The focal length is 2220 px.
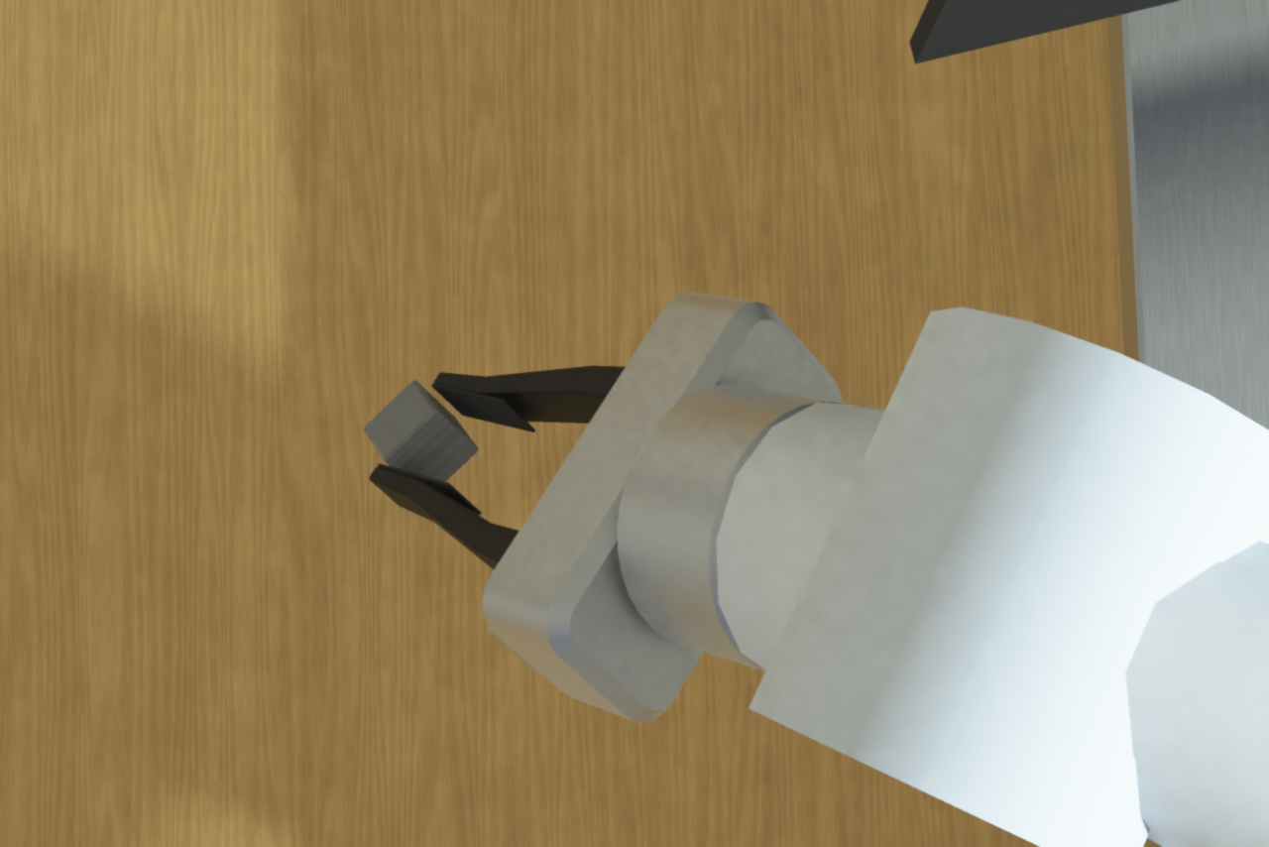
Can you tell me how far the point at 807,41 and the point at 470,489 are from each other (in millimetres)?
390

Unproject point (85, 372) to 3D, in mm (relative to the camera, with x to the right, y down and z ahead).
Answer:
(-377, -35, 1523)

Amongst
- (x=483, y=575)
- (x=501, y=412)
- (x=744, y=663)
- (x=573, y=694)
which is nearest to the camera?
(x=744, y=663)

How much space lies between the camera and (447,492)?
27.33 inches

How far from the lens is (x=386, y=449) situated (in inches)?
28.03

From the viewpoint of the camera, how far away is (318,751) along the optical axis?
149.7 centimetres

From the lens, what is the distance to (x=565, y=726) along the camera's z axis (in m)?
1.50

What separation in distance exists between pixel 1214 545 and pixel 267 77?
1.15 meters

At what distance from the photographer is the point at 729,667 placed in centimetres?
150.3

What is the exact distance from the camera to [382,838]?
1.49 m

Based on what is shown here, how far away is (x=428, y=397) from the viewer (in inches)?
28.30

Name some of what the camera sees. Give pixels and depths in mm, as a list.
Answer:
- cube (420, 435): 711 mm

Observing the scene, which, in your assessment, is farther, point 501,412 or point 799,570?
point 501,412

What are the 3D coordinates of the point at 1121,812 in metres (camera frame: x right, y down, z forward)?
(0.109, 0.087, 0.496)

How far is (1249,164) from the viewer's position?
842 millimetres

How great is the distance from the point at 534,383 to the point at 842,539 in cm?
18.9

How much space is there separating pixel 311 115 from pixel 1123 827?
1136mm
